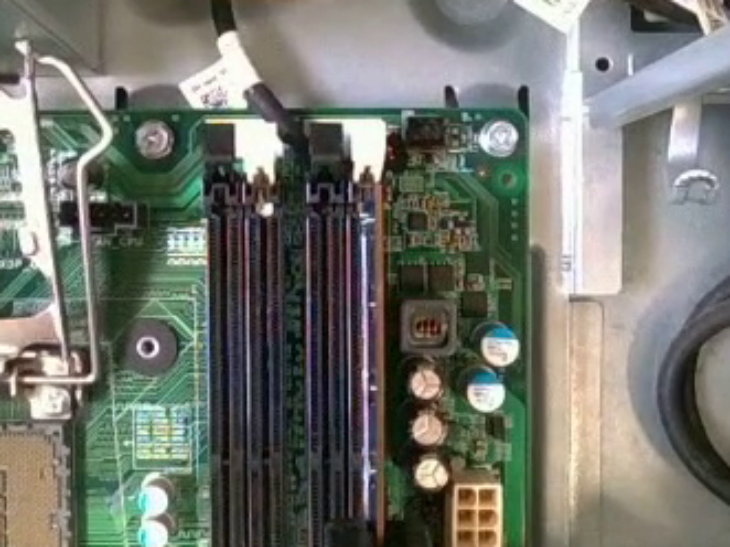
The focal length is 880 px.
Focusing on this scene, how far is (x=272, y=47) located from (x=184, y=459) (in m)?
0.091

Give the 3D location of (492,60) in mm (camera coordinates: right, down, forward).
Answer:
(28, -47, 196)

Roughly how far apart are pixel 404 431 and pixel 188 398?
0.151 ft

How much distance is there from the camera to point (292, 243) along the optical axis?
0.575 feet

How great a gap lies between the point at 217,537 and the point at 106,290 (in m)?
0.056

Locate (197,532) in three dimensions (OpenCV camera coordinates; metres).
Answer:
(-0.036, 0.055, 0.184)

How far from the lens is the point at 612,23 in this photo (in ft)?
0.626

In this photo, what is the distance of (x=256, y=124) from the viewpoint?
0.165m

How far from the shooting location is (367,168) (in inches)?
6.68

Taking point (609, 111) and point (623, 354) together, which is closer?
point (609, 111)

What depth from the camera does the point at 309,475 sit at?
17.5 centimetres

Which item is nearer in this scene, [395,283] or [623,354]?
[395,283]

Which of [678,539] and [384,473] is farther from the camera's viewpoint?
[678,539]

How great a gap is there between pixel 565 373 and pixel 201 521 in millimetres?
87

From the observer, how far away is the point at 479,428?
0.187 metres

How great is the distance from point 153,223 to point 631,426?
118 mm

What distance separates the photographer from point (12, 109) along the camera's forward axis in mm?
154

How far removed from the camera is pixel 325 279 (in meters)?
0.174

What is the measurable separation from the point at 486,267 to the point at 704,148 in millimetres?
61

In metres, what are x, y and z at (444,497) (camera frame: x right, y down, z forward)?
(0.016, 0.046, 0.178)

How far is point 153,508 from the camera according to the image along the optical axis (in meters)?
0.176
